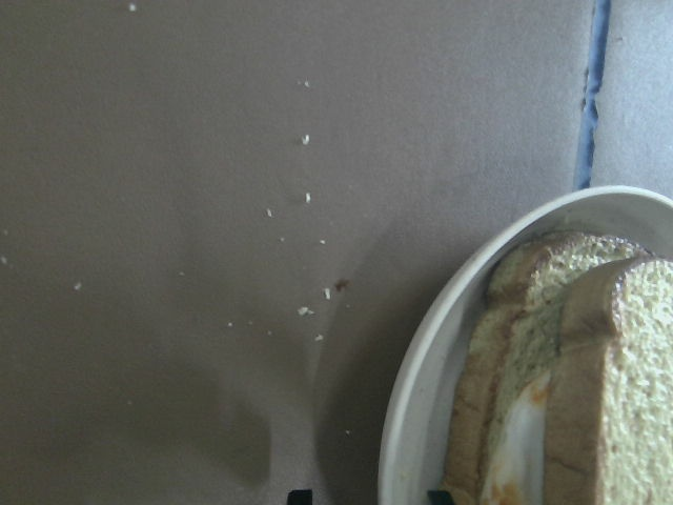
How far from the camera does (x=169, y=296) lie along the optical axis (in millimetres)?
147

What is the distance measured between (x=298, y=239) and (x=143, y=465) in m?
0.084

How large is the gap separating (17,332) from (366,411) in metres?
0.113

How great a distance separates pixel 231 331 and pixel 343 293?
4.0 cm

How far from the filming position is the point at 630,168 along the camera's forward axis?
227 millimetres

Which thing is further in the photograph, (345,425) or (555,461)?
(345,425)

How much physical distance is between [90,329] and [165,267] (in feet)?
0.087

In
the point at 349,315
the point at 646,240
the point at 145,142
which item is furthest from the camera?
the point at 646,240

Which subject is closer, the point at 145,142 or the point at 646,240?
the point at 145,142

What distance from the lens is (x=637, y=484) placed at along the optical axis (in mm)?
153

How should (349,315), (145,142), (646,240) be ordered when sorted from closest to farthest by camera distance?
(145,142) < (349,315) < (646,240)

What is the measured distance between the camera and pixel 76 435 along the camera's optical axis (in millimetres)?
139

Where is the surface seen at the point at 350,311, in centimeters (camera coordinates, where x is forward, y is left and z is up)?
(17.2, -0.5, -2.0)

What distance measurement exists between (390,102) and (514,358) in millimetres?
99

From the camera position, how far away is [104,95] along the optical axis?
0.451ft

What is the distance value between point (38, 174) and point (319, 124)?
0.276ft

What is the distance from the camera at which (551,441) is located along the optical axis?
15.6 centimetres

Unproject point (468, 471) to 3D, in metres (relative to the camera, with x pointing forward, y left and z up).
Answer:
(0.168, -0.045, -0.074)

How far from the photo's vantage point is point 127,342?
143mm

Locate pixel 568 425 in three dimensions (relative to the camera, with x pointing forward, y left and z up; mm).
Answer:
(153, -73, -53)

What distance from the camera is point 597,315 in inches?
6.10

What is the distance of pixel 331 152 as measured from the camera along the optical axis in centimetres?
16.6

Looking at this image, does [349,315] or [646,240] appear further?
[646,240]
